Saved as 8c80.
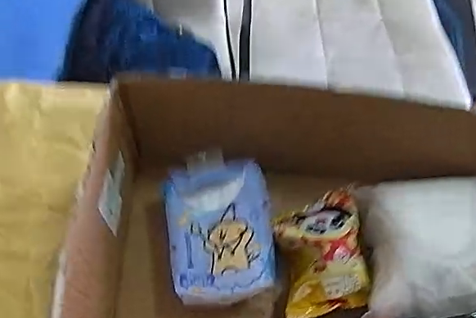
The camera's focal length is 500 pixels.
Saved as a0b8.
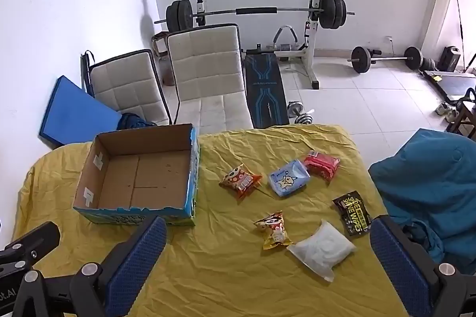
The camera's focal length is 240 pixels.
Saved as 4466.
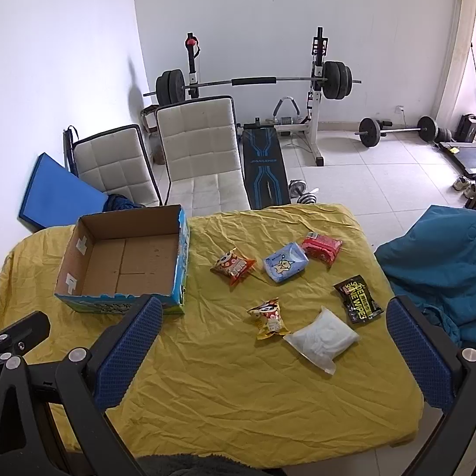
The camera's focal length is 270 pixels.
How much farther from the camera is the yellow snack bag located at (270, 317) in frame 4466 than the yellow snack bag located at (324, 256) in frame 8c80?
18.5 centimetres.
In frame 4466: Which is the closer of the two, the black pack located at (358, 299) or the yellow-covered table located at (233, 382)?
The yellow-covered table.
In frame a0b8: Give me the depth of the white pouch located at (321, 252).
47.0 centimetres.
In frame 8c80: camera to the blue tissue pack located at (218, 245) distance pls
33.5 centimetres.
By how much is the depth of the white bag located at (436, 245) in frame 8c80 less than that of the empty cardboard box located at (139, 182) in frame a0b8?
29.3 centimetres.
